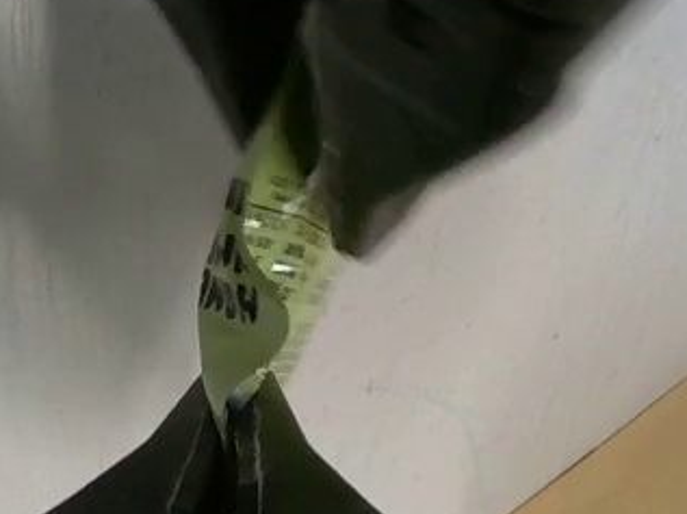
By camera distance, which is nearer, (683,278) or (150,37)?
(150,37)

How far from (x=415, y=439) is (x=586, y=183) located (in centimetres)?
9.3

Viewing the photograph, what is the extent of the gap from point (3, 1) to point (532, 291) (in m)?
0.17

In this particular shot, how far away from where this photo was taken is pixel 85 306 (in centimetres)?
19.4

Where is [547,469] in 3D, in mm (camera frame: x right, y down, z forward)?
(72, 76, 306)

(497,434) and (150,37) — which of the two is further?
(497,434)

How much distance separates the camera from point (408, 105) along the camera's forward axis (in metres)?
0.09

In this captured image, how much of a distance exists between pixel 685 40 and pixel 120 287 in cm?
17.4

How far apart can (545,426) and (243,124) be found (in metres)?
0.20

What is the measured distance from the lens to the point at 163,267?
0.658 feet

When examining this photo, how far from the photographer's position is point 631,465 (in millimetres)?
303

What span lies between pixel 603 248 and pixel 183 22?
0.633 ft

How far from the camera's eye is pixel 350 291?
230 mm

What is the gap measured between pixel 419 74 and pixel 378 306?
0.16 meters

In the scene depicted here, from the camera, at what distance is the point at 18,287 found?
18.4 cm

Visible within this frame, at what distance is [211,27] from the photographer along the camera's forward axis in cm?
10.6

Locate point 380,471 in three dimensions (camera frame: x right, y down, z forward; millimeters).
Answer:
(11, 67, 266)

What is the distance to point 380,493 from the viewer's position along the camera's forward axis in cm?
26.9

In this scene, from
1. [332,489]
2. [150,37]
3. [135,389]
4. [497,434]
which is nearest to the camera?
[332,489]

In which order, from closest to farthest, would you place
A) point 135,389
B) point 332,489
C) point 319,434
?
point 332,489, point 135,389, point 319,434

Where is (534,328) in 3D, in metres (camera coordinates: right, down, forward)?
(0.059, 0.023, 0.272)

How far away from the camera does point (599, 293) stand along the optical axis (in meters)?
0.28
